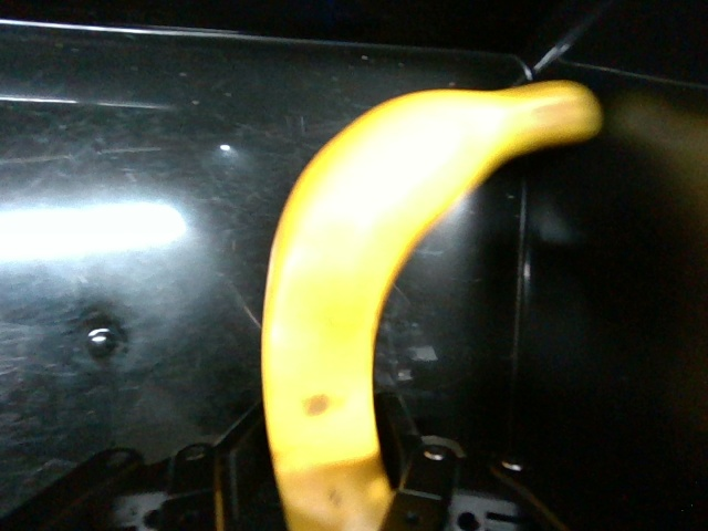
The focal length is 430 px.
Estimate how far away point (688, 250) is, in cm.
10.0
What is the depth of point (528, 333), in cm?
15.2
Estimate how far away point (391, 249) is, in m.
0.123
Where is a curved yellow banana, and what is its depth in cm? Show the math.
Location: (389, 174)
Endpoints: (274, 469), (482, 92)
Size in pixels = sqrt((482 - 274)^2 + (469 - 92)^2) = 431 px
Real size ≈ 12.5 cm
Depth = focal length * real size / size in pixels = 430 * 12.5 / 431 = 12.5 cm
